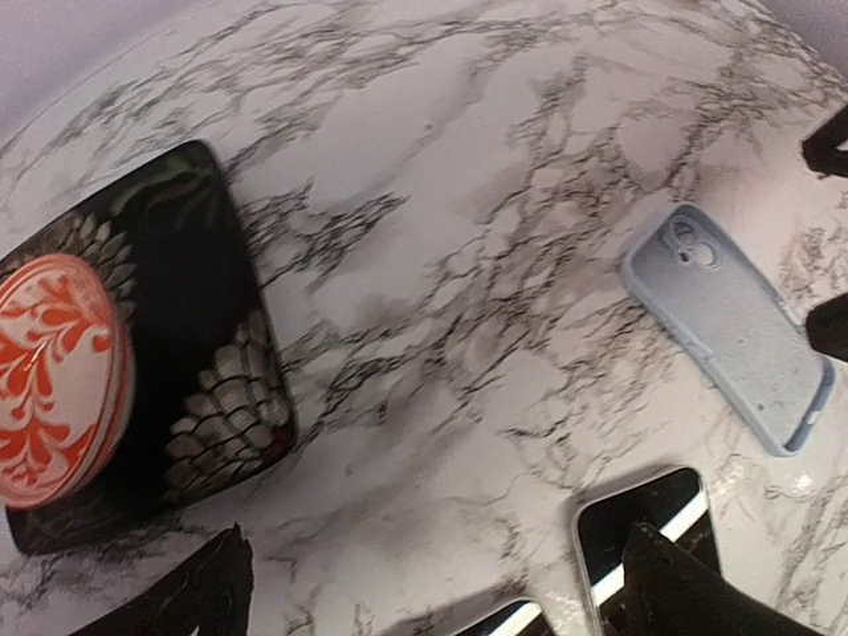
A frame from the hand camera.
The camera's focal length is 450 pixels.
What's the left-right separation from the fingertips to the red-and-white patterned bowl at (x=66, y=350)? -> 13.9 cm left
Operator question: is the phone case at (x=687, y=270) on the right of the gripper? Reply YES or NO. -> YES
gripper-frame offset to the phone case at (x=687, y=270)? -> 14.3 cm right, 2.2 cm up and 15.5 cm forward
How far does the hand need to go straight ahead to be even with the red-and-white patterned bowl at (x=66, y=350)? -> 5.2 cm
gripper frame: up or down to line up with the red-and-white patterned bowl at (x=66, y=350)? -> up
